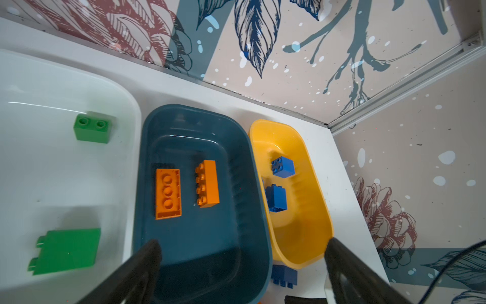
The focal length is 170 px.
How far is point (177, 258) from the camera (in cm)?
22.3
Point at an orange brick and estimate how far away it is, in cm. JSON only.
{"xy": [167, 182], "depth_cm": 24.6}
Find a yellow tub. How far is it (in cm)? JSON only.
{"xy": [301, 226], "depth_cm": 37.1}
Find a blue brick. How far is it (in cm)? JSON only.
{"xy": [282, 165], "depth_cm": 37.1}
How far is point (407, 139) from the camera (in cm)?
52.7
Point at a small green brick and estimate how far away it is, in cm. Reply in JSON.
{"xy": [92, 128], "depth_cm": 20.3}
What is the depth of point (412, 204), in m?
0.502
